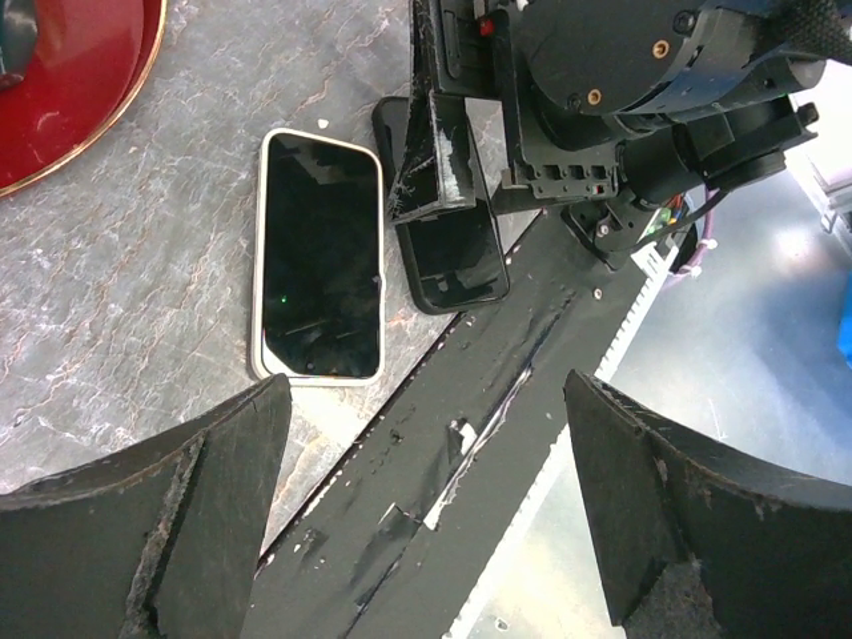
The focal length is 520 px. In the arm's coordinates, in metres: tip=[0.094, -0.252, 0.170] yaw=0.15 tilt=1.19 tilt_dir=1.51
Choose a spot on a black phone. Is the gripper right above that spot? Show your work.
Black phone: pixel (317, 322)
Spot straight below the gripper: (292, 421)
Gap right in the image: about 0.007 m
Gap up in the image: about 0.055 m
Image right, in the arm's axes = (cos(yaw), sin(yaw)) = (cos(0.15), sin(0.15)) = (0.989, 0.149)
Image up, in the arm's axes = (-sin(yaw), cos(yaw)) = (-0.149, 0.989)
Move = gap right * image right + gap up * image up = 0.007 * (0.989, 0.149) + 0.055 * (-0.149, 0.989) = (-0.001, 0.055) m
Goal = tip + move = (0.094, -0.252) + (-0.001, 0.055) = (0.093, -0.197) m
Distance to move = sqrt((-0.001)^2 + 0.055^2) = 0.055 m
Lined up (within 0.02 m)? 0.055 >= 0.02, so no
